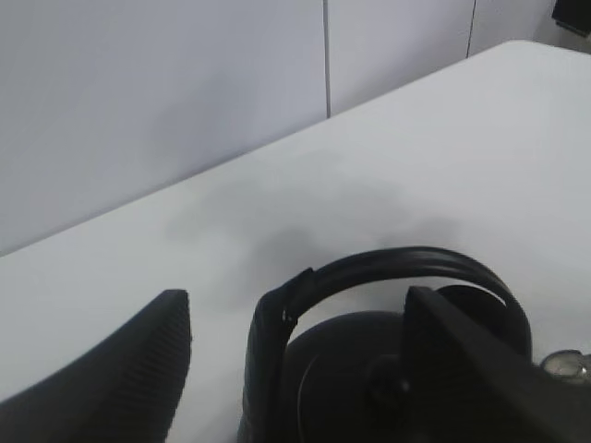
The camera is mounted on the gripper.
1. If I'm looking through this camera, how far away is the point at (29, 210)? Reply in plain English.
The camera is 41.7 cm from the point at (29, 210).
2. How far apart, point to point, are the point at (203, 208) and the point at (29, 210)? Reply in plain English.
Roughly 15.5 cm in a straight line.
3. The point at (339, 127): less than 24 cm from camera?
No.
4. What's the depth of the point at (159, 148) in this frame? Reply in plain English.
The camera is 47.3 cm from the point at (159, 148).
5. Which is closer to where the photo was taken from, the point at (203, 208) or the point at (462, 97)? Reply in plain English.
That would be the point at (203, 208).
